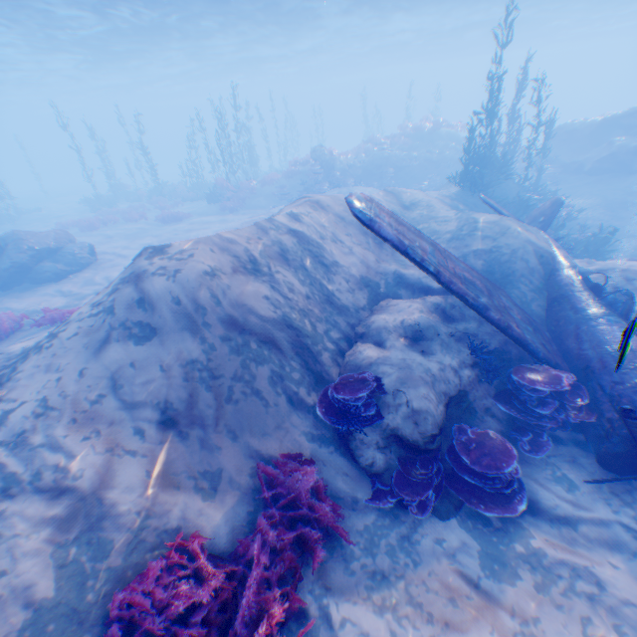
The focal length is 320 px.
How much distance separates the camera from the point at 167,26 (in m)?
25.0

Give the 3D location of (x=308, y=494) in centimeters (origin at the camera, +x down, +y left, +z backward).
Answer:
(262, 16, -475)

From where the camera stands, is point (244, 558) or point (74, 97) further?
point (74, 97)

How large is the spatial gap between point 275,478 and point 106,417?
2.74m

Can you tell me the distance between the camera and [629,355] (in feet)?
20.3

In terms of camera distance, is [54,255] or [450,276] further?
[54,255]

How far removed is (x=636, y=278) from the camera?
358 inches

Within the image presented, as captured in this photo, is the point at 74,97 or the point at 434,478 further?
the point at 74,97

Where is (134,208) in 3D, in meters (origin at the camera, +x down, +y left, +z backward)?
(-9.59, 16.01, -27.77)

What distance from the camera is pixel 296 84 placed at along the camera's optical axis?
6962 cm

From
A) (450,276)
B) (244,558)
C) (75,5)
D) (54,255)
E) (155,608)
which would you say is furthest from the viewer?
(75,5)

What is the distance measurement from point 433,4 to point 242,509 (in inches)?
1492

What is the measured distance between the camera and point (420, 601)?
4355 millimetres

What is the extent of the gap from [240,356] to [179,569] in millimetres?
3036

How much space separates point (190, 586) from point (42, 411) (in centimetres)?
343

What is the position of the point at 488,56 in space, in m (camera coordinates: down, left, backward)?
(-48.69, -31.50, -59.12)

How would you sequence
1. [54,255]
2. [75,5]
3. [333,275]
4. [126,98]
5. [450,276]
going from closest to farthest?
[450,276]
[333,275]
[54,255]
[75,5]
[126,98]

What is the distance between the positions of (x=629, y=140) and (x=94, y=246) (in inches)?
1198

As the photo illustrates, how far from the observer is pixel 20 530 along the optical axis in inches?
149

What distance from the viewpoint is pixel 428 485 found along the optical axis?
17.3ft

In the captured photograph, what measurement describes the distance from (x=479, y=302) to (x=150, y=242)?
18.9 meters

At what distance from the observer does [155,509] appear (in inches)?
172

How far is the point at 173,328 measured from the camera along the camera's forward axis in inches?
222
